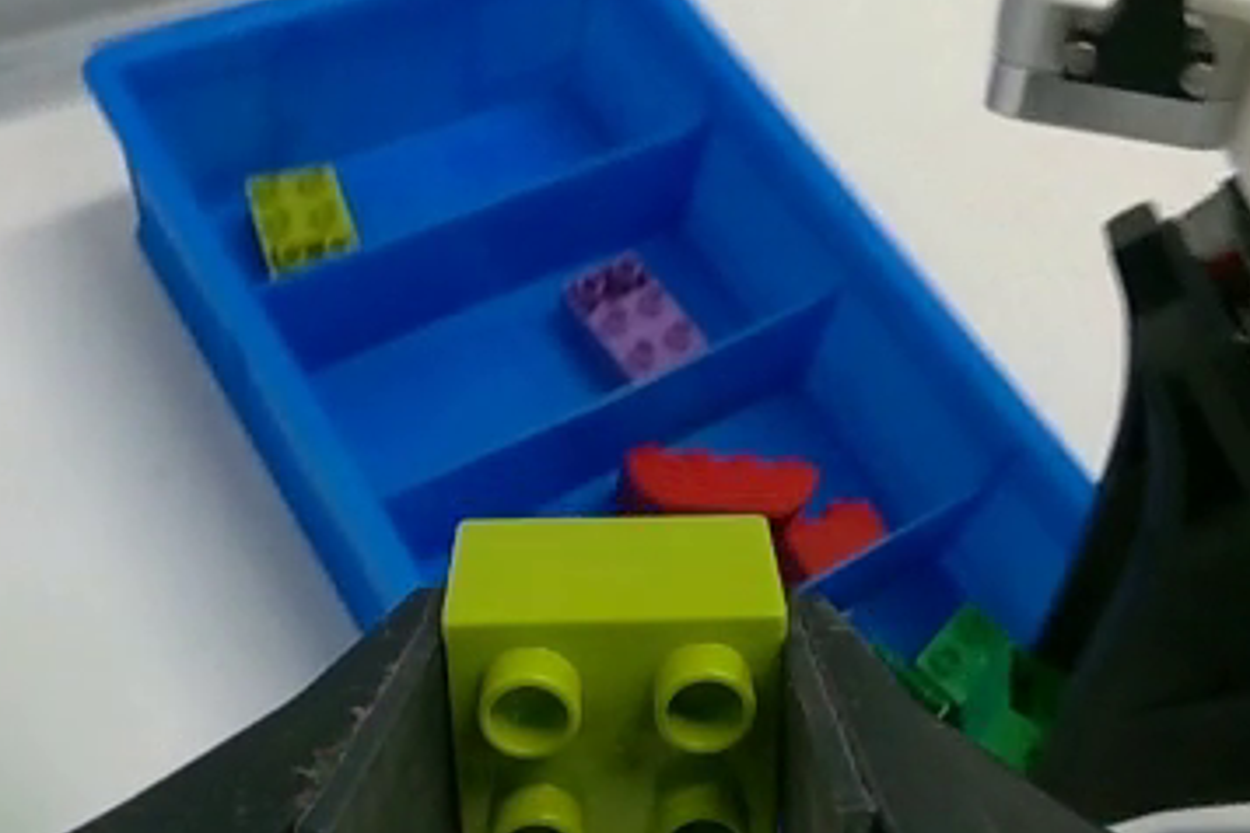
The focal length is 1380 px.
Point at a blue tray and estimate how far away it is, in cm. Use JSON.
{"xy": [526, 113], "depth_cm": 54.8}
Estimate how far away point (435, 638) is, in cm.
12.7
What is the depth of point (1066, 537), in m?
0.413
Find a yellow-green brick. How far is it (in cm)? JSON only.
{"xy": [614, 642], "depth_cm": 12.4}
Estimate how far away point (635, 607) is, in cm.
12.4
